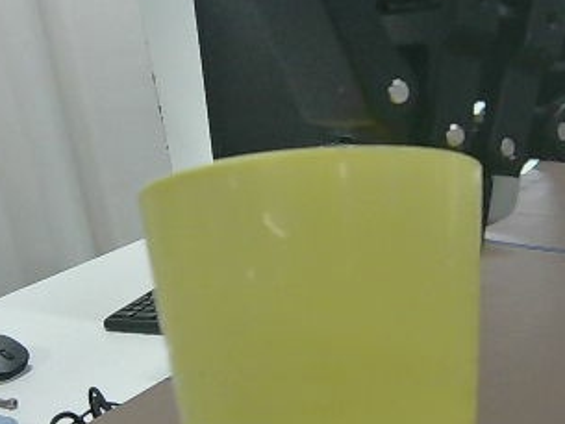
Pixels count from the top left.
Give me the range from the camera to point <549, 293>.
roughly 78.9cm
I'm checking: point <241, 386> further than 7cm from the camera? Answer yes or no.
yes
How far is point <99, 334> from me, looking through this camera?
roughly 113.5cm
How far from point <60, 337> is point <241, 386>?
roughly 105.4cm
